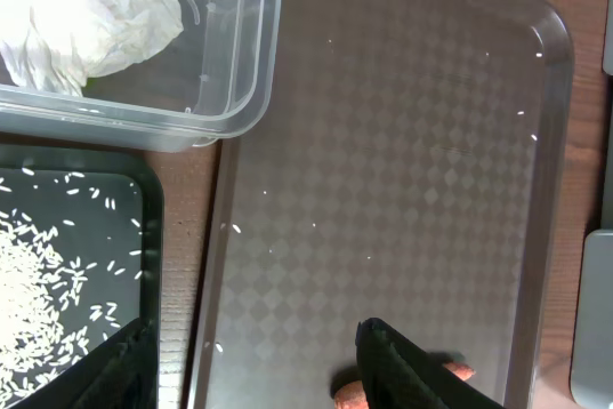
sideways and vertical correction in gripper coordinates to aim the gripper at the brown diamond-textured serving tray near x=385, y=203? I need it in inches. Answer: right 3.9 in and down 2.0 in
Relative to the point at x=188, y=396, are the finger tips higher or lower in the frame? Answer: higher
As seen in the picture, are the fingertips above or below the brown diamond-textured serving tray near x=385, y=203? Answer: below
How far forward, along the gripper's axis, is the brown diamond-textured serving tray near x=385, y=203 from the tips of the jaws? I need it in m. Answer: 0.186 m
